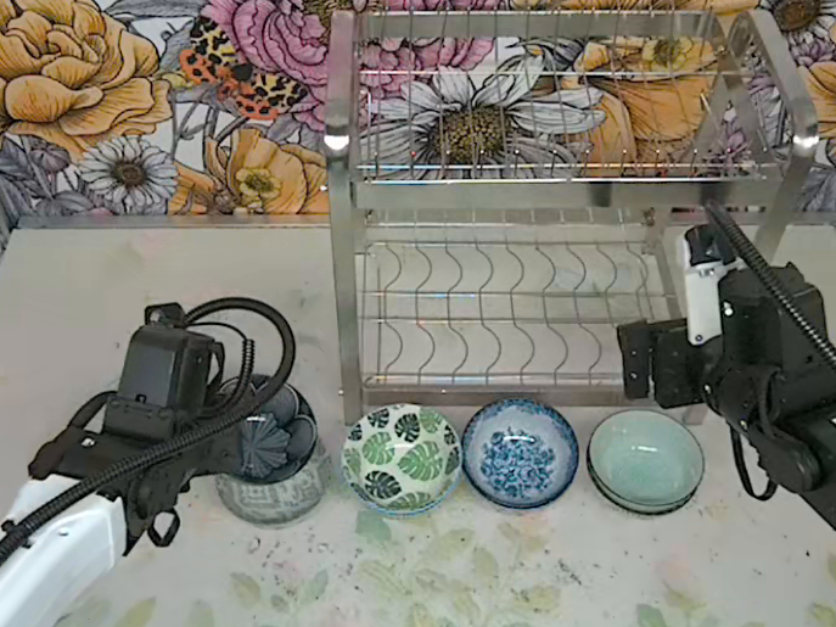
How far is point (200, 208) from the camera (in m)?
1.255
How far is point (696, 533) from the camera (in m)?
0.958
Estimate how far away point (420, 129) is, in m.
1.157
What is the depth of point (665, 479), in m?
0.946
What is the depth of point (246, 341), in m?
0.731
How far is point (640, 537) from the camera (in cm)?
94.8
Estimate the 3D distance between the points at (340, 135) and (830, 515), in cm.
44.8
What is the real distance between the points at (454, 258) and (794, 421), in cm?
59.3
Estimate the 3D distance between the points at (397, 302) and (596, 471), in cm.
31.7
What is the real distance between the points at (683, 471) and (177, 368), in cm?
55.0
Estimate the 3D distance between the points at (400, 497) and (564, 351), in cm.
25.6
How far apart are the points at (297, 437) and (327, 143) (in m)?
0.321
